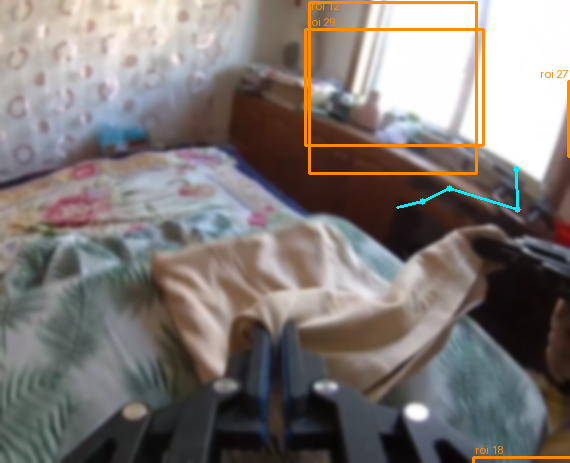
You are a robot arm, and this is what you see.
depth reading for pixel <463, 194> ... 1.04 meters.
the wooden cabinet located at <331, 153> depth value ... 1.53 meters.
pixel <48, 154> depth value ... 1.36 meters.
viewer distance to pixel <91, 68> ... 1.30 meters.
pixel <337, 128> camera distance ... 1.46 meters.
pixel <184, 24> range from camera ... 1.49 meters.
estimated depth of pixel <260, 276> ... 0.29 meters.
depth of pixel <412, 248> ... 1.43 meters.
